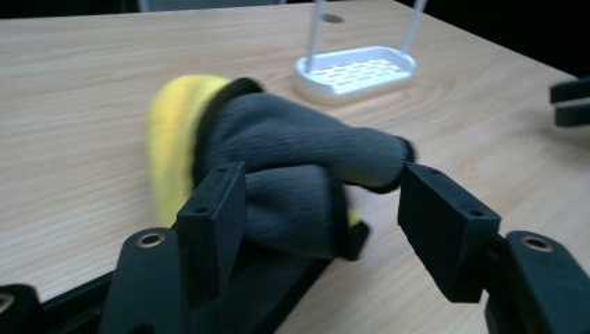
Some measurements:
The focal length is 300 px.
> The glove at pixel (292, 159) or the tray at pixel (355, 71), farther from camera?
The tray, I'd say.
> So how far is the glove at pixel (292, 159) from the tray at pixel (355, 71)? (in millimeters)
approx 264mm
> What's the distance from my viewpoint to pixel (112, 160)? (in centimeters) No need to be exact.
23cm or so.
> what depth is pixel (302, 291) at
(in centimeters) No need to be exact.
The depth is 17cm.
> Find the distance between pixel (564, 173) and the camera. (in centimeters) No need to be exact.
Maybe 29cm.
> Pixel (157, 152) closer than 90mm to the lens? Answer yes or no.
No.
